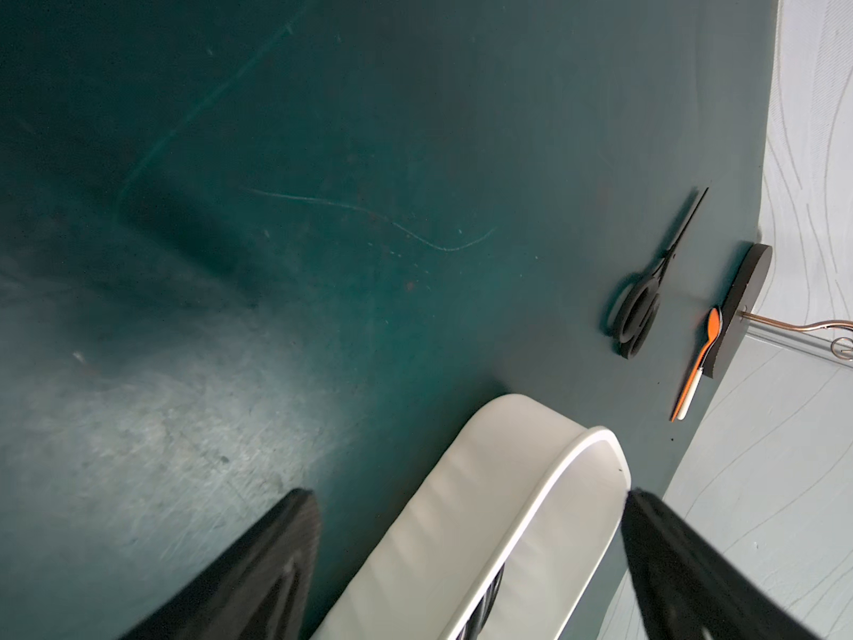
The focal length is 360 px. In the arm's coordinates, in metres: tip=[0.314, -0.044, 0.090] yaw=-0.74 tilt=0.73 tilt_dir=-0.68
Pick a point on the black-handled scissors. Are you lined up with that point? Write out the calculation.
Black-handled scissors: at (638, 310)
Where the gripper would land, going straight down: (345, 377)
Gap right in the picture: about 0.259 m
Gap up in the picture: about -0.046 m (measured in the arm's xy plane; from this camera angle, the point appears above the landing spot)
Picture right, in the arm's axes = (cos(yaw), sin(yaw)) = (cos(-0.74), sin(-0.74)) = (0.738, -0.674)
Picture up, in the arm's axes = (-sin(yaw), cos(yaw)) = (0.674, 0.738)
Move = gap right * picture right + gap up * picture up = 0.259 * (0.738, -0.674) + (-0.046) * (0.674, 0.738) = (0.160, -0.209) m
Goal = tip + move = (0.314, -0.044) + (0.160, -0.209) = (0.474, -0.253) m
Length of the move = sqrt(0.160^2 + (-0.209)^2) = 0.263 m
Lined up (within 0.02 m)? 0.263 >= 0.02, so no
